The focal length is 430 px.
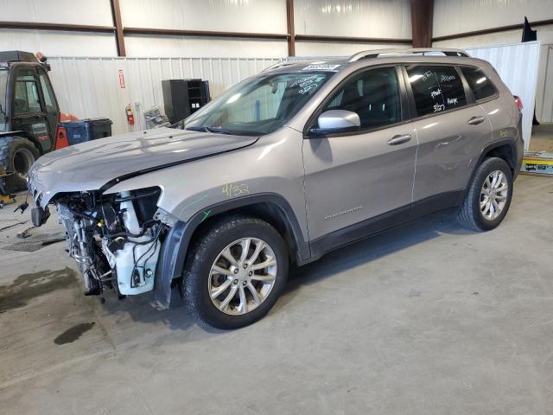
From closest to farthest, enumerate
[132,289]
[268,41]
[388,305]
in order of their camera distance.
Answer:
[132,289], [388,305], [268,41]

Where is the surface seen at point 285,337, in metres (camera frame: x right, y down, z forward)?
(0.06, 0.83, 2.70)

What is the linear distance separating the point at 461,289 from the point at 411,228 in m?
1.37

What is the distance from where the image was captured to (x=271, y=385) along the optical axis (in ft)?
7.50

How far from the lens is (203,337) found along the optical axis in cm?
275

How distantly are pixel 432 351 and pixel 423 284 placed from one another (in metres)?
0.89

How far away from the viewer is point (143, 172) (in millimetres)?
2387

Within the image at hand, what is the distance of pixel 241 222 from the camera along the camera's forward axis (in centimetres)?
266

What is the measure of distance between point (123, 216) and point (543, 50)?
47.3ft

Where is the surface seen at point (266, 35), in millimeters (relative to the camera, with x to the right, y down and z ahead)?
(-298, -5146, 12758)

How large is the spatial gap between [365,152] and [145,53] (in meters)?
9.48

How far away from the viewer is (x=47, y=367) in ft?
8.31

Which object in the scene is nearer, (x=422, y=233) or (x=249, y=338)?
(x=249, y=338)

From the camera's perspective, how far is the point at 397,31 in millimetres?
15891

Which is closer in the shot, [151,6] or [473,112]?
[473,112]

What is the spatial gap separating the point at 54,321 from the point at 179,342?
103 centimetres

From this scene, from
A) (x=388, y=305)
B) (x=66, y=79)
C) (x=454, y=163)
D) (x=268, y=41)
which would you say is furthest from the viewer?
(x=268, y=41)

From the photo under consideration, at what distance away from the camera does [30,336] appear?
9.40 feet

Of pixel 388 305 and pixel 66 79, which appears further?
pixel 66 79

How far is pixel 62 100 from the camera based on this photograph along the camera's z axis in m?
9.45

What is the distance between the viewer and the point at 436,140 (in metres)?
3.50

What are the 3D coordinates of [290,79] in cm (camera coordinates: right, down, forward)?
(11, -102, 339)

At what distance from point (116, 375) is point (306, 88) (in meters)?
2.26
